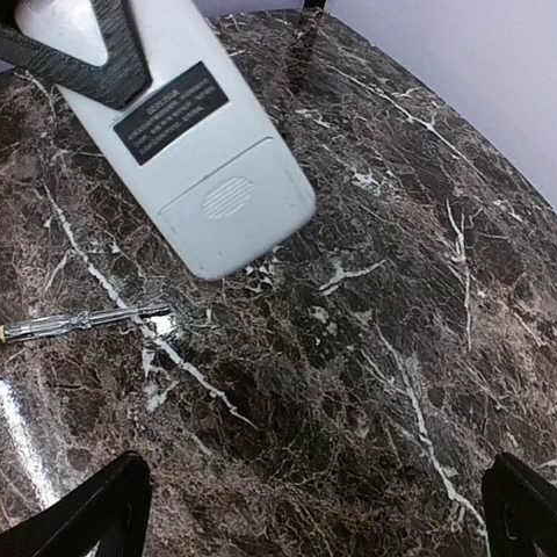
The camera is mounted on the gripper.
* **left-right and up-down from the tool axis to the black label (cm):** 4.4 left, then 8.9 up
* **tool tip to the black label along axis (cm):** 6.7
